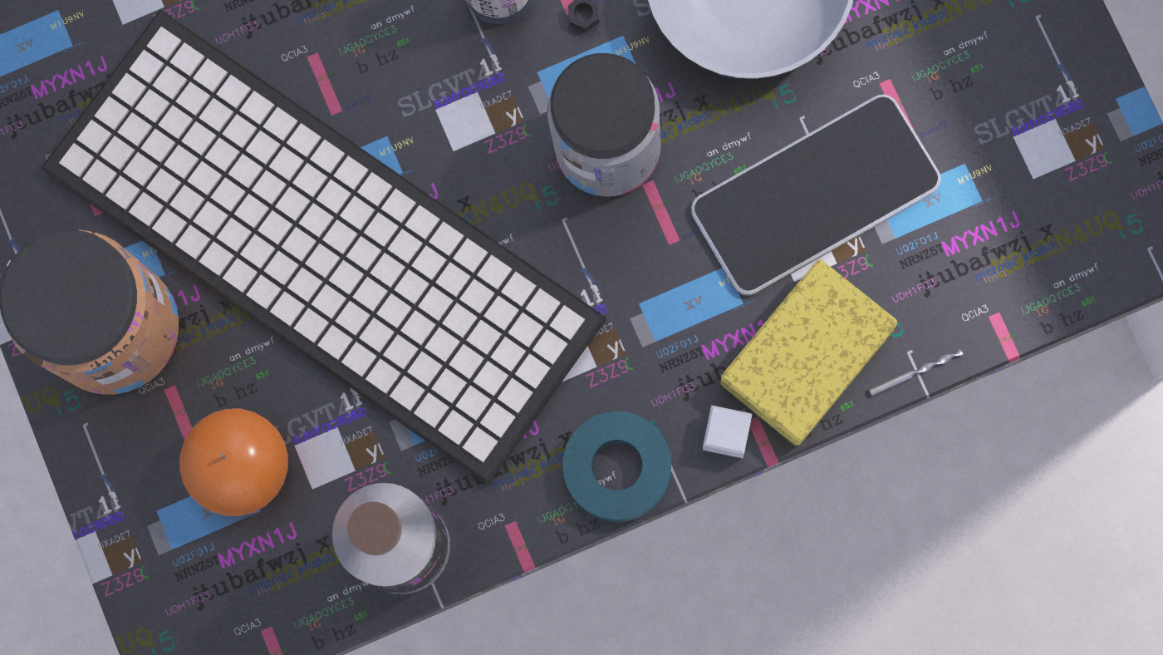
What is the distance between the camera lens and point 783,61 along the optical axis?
4.971 feet

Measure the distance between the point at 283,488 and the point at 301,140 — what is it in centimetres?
22.5

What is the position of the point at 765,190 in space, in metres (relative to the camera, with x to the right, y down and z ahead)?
(0.118, -0.088, 1.513)

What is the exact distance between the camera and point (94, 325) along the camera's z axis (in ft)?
4.599

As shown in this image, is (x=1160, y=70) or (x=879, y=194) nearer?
(x=879, y=194)

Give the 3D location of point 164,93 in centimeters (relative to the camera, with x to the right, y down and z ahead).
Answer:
(-27.1, -15.2, 153.2)

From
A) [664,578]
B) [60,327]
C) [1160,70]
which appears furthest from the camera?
[664,578]

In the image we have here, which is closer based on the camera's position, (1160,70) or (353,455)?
(353,455)

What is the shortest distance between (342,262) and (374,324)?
1.80 inches

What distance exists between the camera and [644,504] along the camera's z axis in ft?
4.832

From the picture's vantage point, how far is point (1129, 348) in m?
2.196

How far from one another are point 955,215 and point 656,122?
0.215 metres

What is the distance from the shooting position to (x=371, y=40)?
155.0 centimetres

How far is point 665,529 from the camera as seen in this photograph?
7.174ft

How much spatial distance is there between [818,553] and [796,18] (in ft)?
2.511

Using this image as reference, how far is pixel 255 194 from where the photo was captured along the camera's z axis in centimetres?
152.1

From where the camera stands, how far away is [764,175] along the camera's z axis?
1515 millimetres
